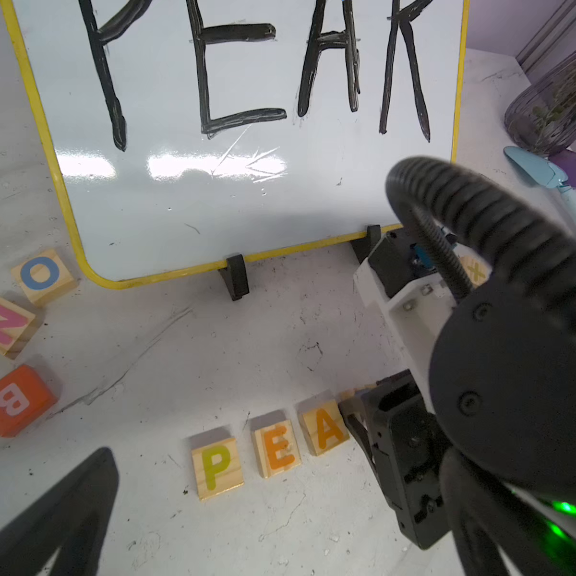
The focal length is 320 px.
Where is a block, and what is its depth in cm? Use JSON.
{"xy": [18, 399], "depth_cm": 20.1}
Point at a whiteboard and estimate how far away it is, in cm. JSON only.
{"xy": [181, 200], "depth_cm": 23.9}
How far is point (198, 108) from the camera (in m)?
0.228
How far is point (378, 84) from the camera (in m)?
0.277
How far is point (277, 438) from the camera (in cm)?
23.5
